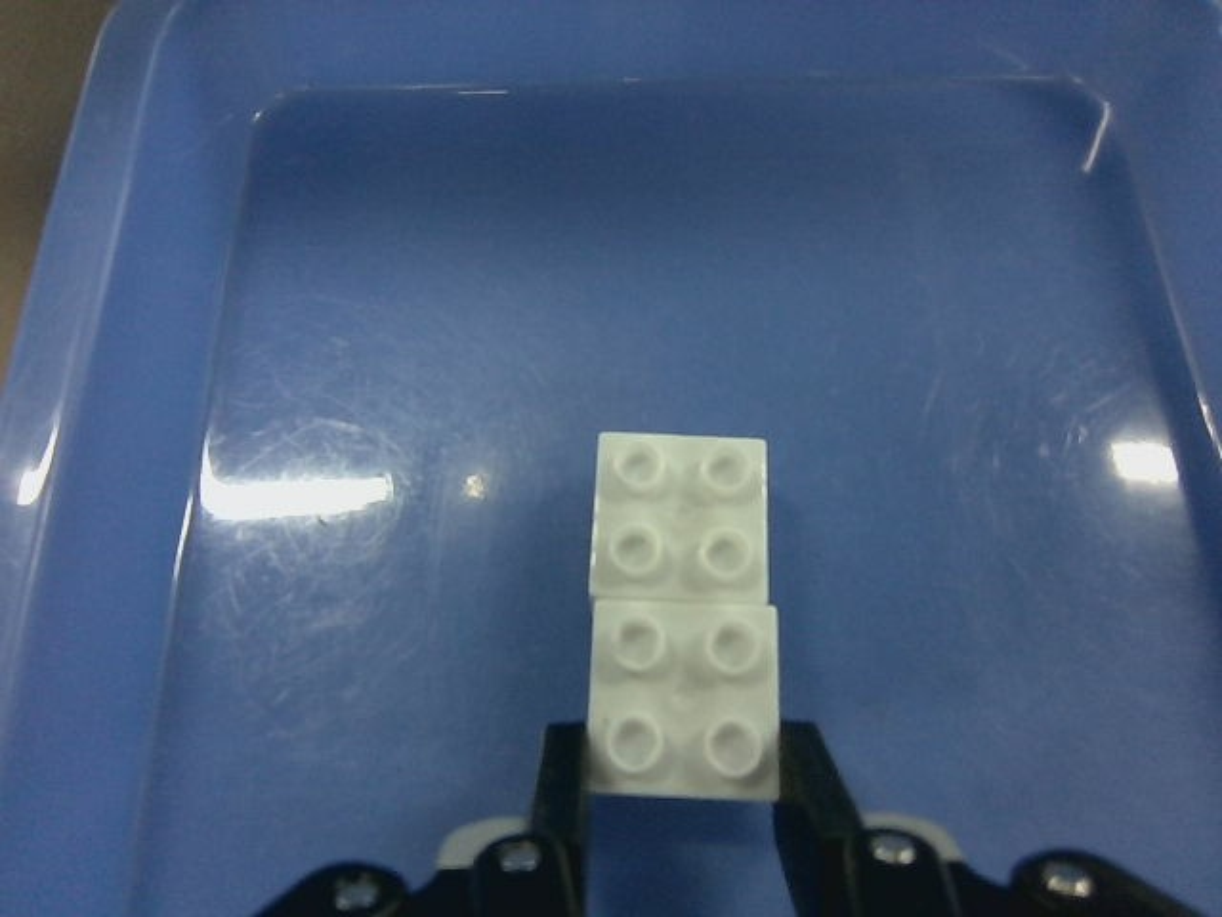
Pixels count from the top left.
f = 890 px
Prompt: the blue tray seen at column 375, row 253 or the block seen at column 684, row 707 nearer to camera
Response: block

